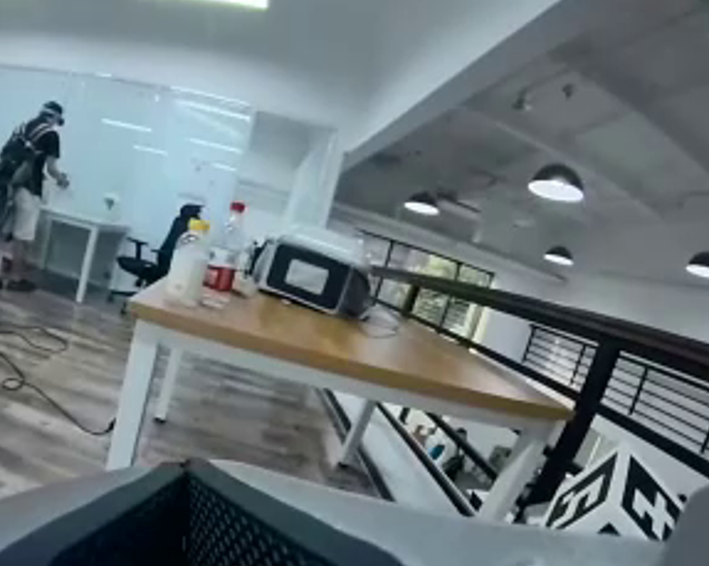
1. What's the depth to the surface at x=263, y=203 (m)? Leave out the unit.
4.522
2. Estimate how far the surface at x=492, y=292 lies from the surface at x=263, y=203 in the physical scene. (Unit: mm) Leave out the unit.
3457
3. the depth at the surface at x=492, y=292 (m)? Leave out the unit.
1.674
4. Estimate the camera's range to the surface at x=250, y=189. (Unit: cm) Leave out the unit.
437.8
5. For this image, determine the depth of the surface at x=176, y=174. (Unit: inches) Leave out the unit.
143.6
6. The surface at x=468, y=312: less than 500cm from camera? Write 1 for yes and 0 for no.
0
